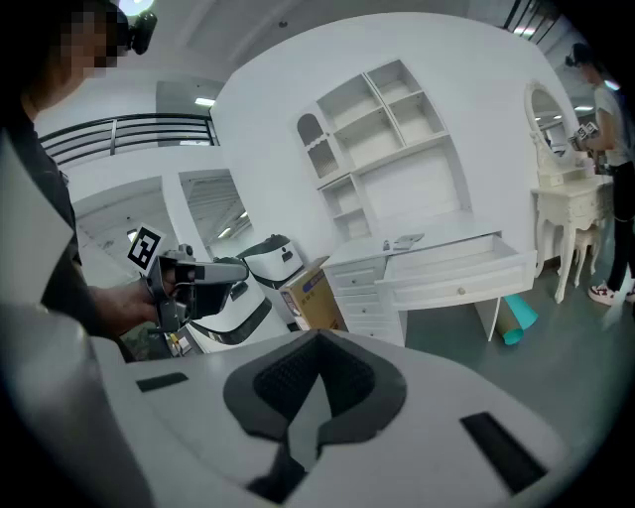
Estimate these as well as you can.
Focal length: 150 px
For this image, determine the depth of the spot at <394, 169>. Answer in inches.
about 39.9 in

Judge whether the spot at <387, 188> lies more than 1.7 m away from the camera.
no

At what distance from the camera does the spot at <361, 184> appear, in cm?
about 113.5 cm

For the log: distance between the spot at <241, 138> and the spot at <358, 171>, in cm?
about 176.4 cm

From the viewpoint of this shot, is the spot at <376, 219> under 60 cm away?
no

